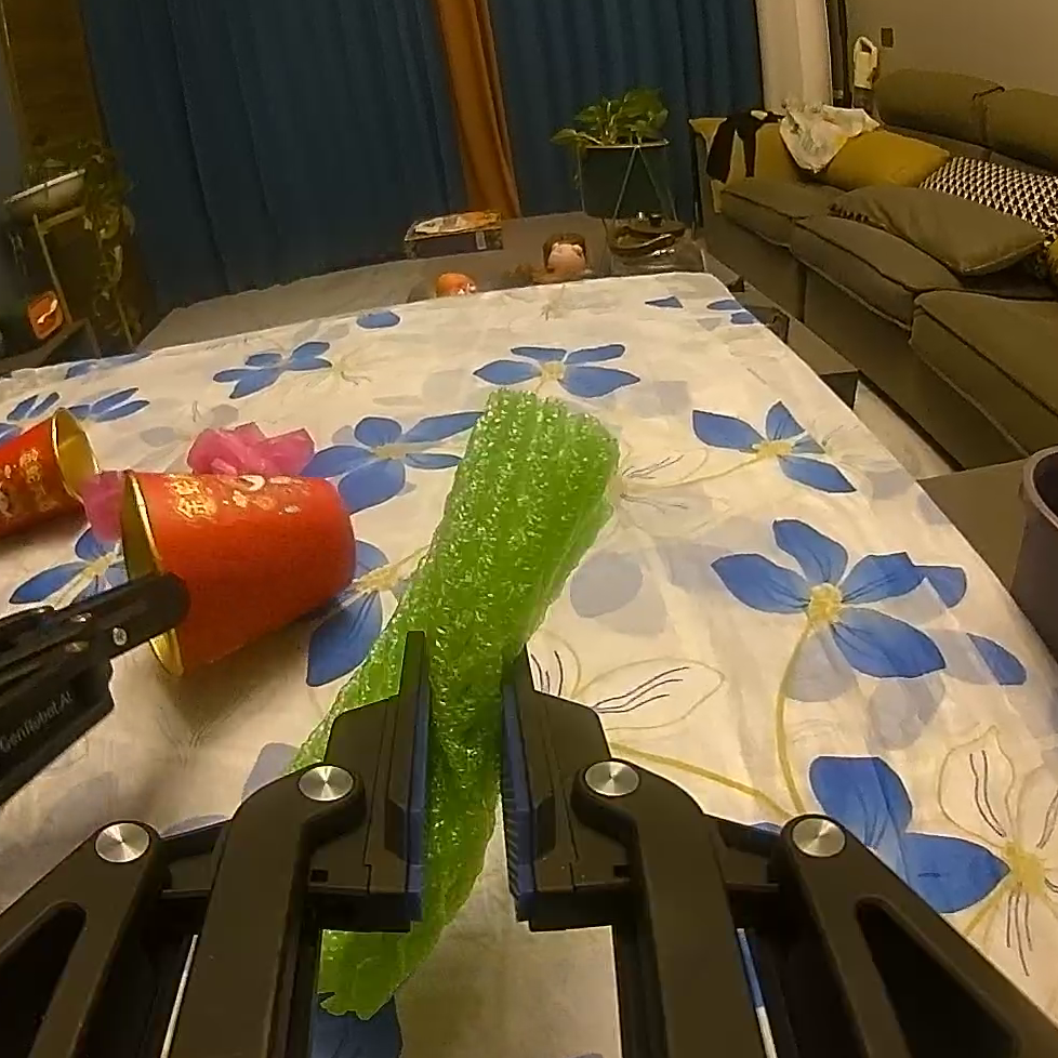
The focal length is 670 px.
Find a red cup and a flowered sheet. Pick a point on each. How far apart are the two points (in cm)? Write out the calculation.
Red cup: at (259, 549), depth ≈ 23.9 cm
Flowered sheet: at (776, 626), depth ≈ 23.7 cm
Offset across the image ≈ 20.0 cm
Depth offset = 23.9 - 23.7 = 0.2 cm
Total distance = √(offset across the image² + depth offset²) = √(20.0² + 0.2²) = 20.0 cm
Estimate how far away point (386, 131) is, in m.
2.908
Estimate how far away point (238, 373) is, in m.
0.531
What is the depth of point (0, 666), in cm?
12.5
